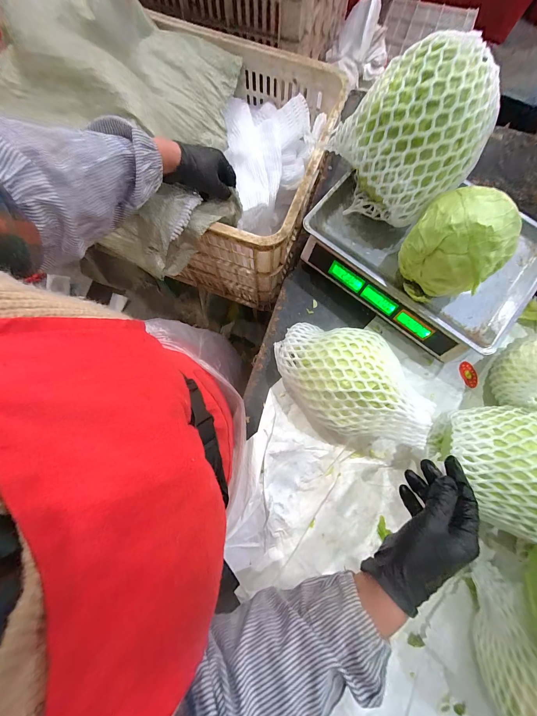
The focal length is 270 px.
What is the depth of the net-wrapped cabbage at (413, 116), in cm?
34.6
